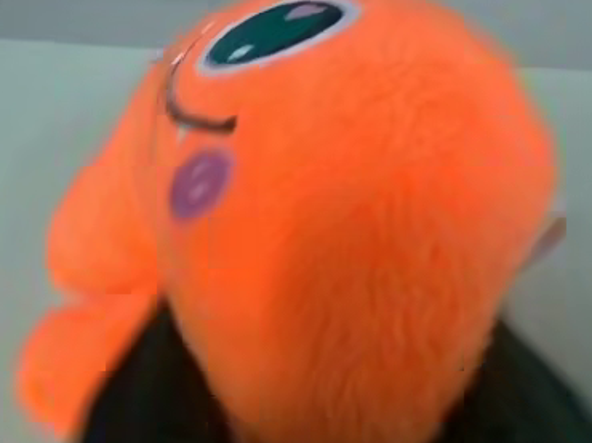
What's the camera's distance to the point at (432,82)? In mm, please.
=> Roughly 68 millimeters from the viewpoint.
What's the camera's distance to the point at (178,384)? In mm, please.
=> Roughly 63 millimeters from the viewpoint.
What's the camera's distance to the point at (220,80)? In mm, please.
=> Roughly 77 millimeters from the viewpoint.
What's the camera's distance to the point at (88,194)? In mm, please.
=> Roughly 110 millimeters from the viewpoint.
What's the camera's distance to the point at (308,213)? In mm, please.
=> Roughly 61 millimeters from the viewpoint.
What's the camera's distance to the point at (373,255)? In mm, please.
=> Roughly 60 millimeters from the viewpoint.
